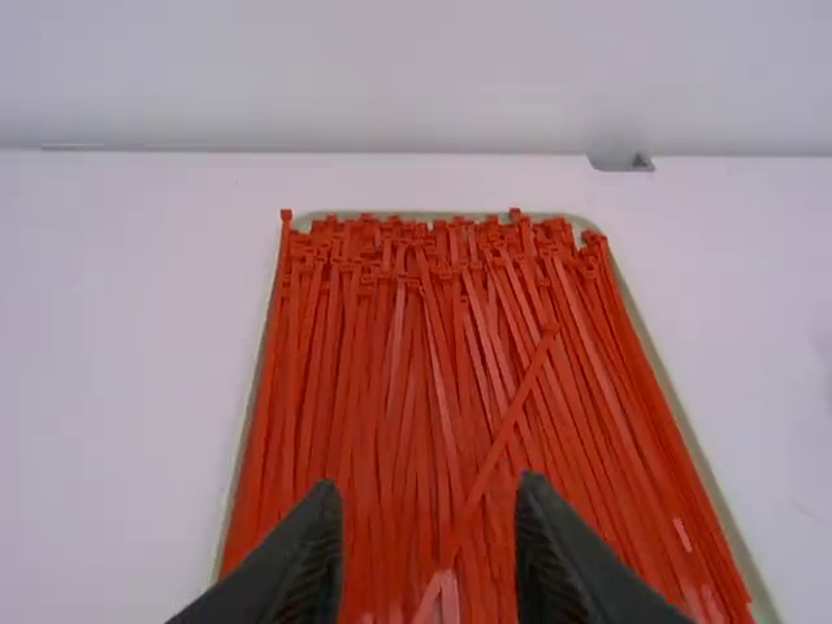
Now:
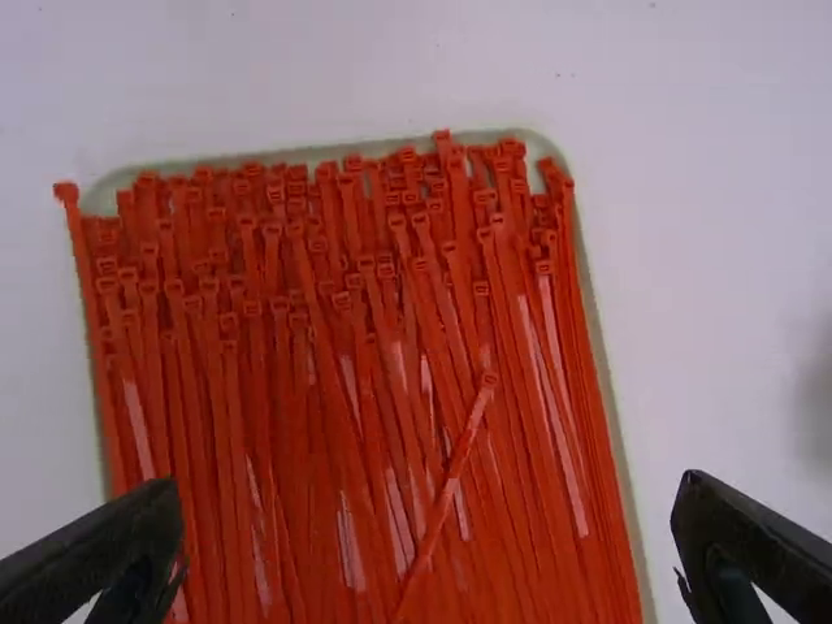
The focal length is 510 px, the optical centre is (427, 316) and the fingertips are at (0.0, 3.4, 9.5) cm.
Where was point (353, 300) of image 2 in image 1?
[453, 278]
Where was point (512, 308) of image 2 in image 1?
[568, 294]
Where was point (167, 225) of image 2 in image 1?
[337, 237]
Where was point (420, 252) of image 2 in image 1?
[500, 257]
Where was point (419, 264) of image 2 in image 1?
[499, 260]
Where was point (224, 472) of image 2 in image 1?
[345, 362]
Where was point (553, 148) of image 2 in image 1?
[590, 224]
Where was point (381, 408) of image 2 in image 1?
[469, 338]
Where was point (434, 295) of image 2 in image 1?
[510, 279]
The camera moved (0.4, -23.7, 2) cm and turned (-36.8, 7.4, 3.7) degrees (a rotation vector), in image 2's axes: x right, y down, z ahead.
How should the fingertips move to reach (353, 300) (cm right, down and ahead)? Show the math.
Same point in image 1: (453, 278)
Lens distortion: small
With the camera's turn undone = (453, 278) rotated by (36.8, -7.4, -3.7) degrees = (365, -129)
Shift in y = -129 − 300 = -429 px
Pixels from centre = -129 − 316 = -445 px
Depth = (focal length × move down − pixels from centre × move ahead) ÷ shift = (510 × (-23.7) − (-445) × 2) ÷ (-429) = (-12087 − (-890)) ÷ (-429) = -11197 ÷ (-429) = 26.1 cm
Right of the camera = (x − centre x) × depth ÷ focal length = (353 − 427) × 26.1 ÷ 510 = -3.8 cm
Down from the camera = (y − centre y) × depth ÷ focal length = (300 − 316) × 26.1 ÷ 510 = -0.8 cm
Offset = (right, down, depth) − fingertips = (-3.8, -0.8, 26.1) − (0.0, 3.4, 9.5) = (-3.8, -4.2, 16.6) cm
Between the fingers? no
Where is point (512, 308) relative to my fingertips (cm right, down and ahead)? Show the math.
Same point in image 1: (568, 294)
Lens distortion: small
With the camera's turn undone = (568, 294) rotated by (36.8, -7.4, -3.7) degrees = (512, -104)
Shift in y = -104 − 308 = -412 px
Pixels from centre = -104 − 316 = -420 px
Depth = (focal length × move down − pixels from centre × move ahead) ÷ shift = (510 × (-23.7) − (-420) × 2) ÷ (-412) = (-12087 − (-840)) ÷ (-412) = -11247 ÷ (-412) = 27.3 cm
Right of the camera = (x − centre x) × depth ÷ focal length = (512 − 427) × 27.3 ÷ 510 = 4.5 cm
Down from the camera = (y − centre y) × depth ÷ focal length = (308 − 316) × 27.3 ÷ 510 = -0.4 cm
Offset = (right, down, depth) − fingertips = (4.5, -0.4, 27.3) − (0.0, 3.4, 9.5) = (4.5, -3.8, 17.8) cm
Between the fingers? no
